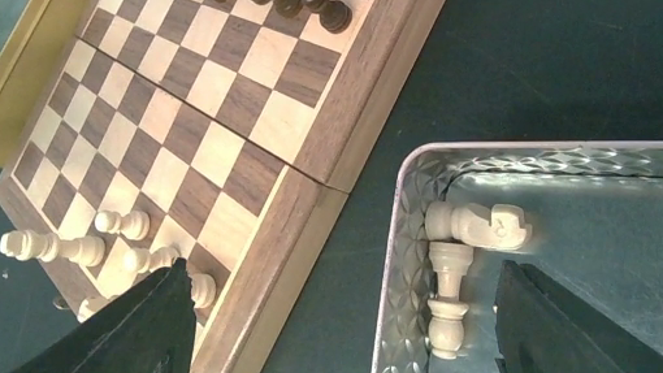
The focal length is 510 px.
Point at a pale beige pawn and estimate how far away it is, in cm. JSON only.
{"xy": [21, 244], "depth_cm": 26.7}
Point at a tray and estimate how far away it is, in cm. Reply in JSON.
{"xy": [642, 225], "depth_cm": 17.6}
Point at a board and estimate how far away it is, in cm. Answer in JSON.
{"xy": [297, 87], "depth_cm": 25.5}
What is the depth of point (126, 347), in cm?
6.8
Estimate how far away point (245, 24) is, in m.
0.292
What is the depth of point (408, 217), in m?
0.187
